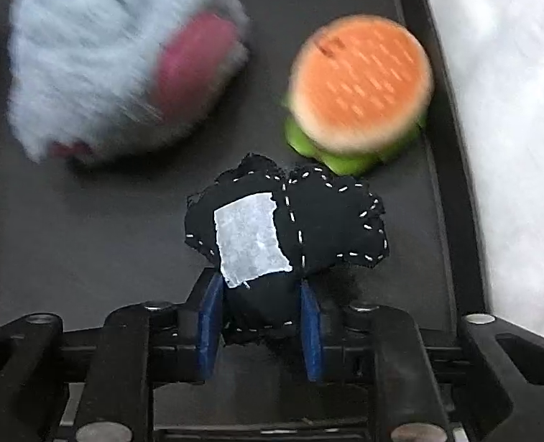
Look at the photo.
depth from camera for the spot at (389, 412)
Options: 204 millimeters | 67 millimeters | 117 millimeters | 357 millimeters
67 millimeters
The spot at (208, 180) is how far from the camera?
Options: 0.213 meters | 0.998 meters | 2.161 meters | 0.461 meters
0.213 meters
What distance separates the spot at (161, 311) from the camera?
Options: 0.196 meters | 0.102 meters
0.102 meters
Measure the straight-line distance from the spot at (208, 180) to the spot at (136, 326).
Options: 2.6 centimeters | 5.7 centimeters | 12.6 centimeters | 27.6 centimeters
12.6 centimeters
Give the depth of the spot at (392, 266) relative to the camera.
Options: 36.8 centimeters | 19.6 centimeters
19.6 centimeters
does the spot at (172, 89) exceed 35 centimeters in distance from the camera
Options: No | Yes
No
